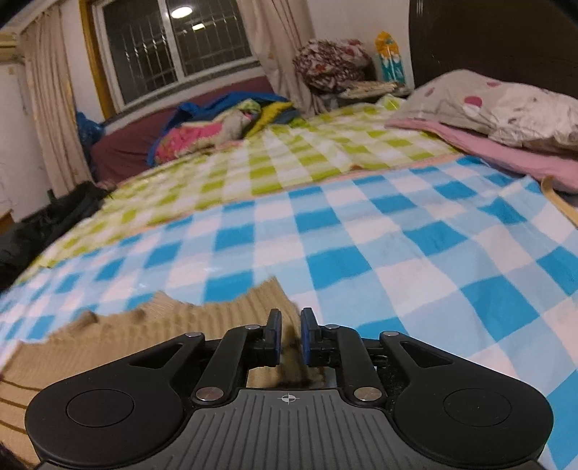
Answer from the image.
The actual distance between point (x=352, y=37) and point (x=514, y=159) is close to 200 cm.
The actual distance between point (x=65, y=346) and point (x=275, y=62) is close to 205 cm.
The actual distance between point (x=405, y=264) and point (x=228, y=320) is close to 16 cm.
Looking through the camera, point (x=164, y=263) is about 34 cm away.
